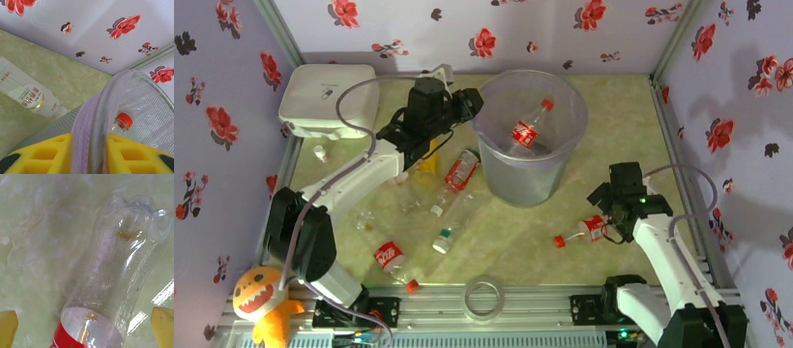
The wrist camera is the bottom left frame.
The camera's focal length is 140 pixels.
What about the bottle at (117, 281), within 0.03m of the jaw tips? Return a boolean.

false

